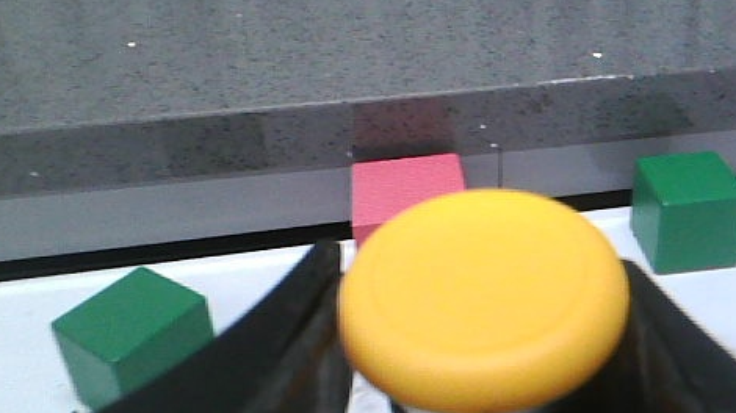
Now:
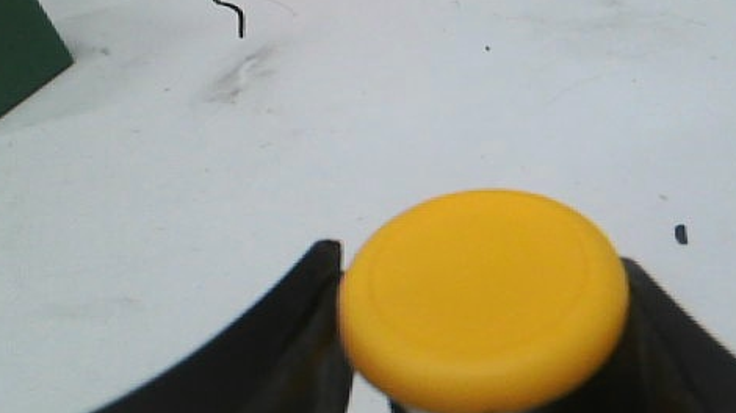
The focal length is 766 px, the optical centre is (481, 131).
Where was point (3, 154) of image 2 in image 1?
out of view
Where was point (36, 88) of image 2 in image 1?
hidden
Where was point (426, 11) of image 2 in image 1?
hidden
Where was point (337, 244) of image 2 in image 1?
on the gripper
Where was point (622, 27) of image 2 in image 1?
hidden
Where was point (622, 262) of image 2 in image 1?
on the gripper
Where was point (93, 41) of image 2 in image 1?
hidden
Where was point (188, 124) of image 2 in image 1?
out of view
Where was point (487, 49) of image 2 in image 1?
hidden
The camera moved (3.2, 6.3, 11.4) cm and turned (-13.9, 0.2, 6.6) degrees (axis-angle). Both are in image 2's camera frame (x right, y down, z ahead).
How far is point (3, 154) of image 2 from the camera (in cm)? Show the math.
Same point in image 1: out of view, so can't triangulate
Depth by eye ≈ 24.9 cm
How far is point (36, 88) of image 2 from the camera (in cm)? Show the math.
Same point in image 1: hidden, so can't triangulate
Depth by eye ≈ 27.1 cm
